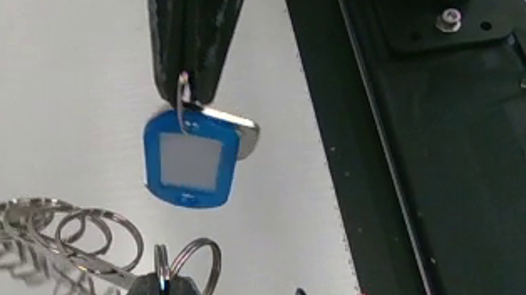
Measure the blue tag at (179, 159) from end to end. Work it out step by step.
Real size ≈ 2.1 cm
Edges: (146, 159), (237, 159)
Size in pixels = 237 - 146 = 91 px
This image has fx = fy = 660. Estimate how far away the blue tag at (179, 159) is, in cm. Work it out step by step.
Depth = focal length · real size / size in pixels = 660 · 2.1 / 91 = 15.2 cm
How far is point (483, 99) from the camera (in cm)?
35.1
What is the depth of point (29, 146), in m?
0.361
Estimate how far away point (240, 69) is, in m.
0.375
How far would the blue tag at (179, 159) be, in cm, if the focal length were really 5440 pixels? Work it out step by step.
Depth = focal length · real size / size in pixels = 5440 · 2.1 / 91 = 125.5 cm
